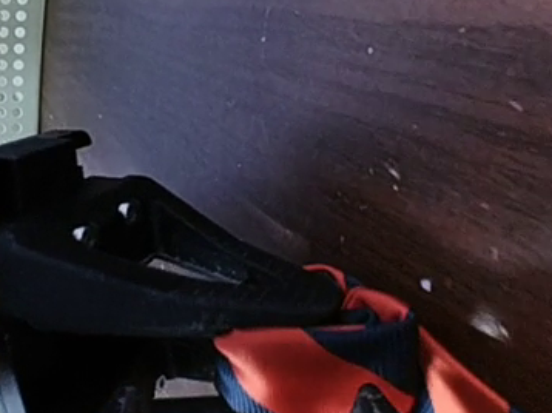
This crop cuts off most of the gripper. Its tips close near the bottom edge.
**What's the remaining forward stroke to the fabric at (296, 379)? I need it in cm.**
1.2cm.

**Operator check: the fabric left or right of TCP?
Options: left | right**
right

